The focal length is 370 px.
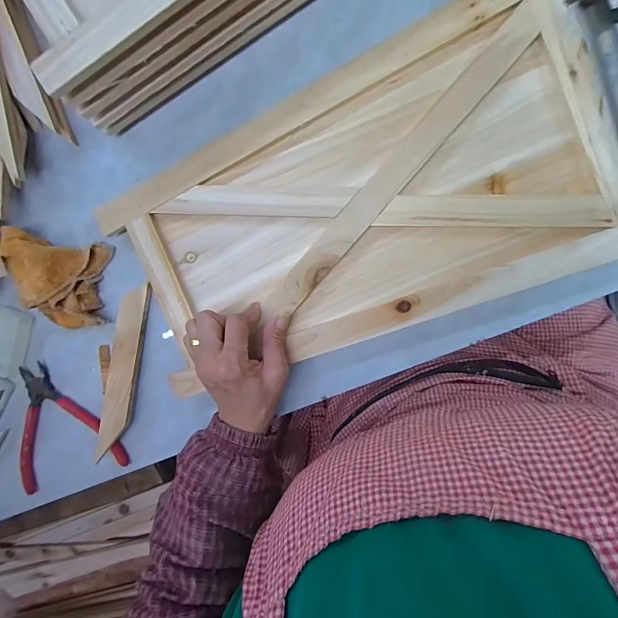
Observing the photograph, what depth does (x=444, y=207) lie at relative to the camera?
0.33m

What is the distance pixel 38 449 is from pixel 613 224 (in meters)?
0.62

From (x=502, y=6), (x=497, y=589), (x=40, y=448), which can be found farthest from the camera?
(x=40, y=448)

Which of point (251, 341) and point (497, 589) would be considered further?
point (251, 341)

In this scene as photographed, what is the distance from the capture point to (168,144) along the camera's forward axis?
0.38 meters

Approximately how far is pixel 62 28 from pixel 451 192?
336mm

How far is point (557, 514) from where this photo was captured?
0.572 ft

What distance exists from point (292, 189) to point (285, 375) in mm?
174

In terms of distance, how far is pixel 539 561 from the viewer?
6.27 inches

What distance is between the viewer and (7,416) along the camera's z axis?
1.410ft

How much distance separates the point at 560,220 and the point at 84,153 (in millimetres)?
463

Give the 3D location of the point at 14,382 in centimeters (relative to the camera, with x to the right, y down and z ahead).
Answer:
(-33.1, 8.2, 41.6)

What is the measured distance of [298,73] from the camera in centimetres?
34.8

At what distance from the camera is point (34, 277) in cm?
36.7

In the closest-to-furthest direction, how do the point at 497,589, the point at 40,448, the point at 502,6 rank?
the point at 497,589 → the point at 502,6 → the point at 40,448

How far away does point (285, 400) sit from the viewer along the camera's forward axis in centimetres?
38.1

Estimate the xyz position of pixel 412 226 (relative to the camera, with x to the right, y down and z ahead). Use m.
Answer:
(0.094, -0.075, 0.337)

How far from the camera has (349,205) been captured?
33.9 cm

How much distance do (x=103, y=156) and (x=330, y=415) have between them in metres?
0.37

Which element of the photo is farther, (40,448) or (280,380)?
(40,448)

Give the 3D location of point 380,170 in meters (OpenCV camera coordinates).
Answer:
(0.064, -0.124, 0.332)

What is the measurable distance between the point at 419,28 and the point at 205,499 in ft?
1.43

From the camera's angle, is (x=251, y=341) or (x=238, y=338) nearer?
(x=238, y=338)
